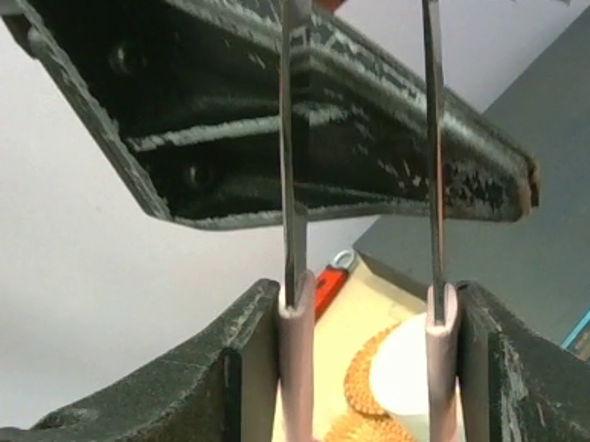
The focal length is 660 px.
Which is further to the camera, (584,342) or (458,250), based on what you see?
(458,250)

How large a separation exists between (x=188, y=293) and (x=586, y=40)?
21.06 inches

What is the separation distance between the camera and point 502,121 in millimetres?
712

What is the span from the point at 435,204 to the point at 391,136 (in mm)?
15

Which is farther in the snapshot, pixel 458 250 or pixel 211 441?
pixel 458 250

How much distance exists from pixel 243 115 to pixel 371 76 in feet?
0.110

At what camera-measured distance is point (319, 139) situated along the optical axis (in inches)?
5.17

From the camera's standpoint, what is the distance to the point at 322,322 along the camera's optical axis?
71.2cm

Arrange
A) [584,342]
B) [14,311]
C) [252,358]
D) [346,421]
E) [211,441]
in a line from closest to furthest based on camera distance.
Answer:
[211,441] < [252,358] < [584,342] < [346,421] < [14,311]

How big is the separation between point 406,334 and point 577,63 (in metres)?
0.407

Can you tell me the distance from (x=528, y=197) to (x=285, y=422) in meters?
0.064

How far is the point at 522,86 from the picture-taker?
2.417 feet

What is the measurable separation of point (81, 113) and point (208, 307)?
63.2 cm

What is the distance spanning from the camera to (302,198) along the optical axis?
0.142 meters

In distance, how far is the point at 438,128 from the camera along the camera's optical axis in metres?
0.112

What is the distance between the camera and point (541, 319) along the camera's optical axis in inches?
19.07

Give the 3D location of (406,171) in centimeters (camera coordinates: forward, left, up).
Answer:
(12.5, -2.1, 0.9)

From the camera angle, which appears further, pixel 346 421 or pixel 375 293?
pixel 375 293

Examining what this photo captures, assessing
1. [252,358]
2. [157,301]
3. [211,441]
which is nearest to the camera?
[211,441]

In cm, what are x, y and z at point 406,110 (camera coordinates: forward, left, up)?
(11.4, -2.0, 1.9)

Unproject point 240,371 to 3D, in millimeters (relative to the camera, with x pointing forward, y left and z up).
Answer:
(101, 8, -22)

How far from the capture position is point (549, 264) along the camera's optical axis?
1.704 feet

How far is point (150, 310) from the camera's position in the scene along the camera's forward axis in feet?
2.416
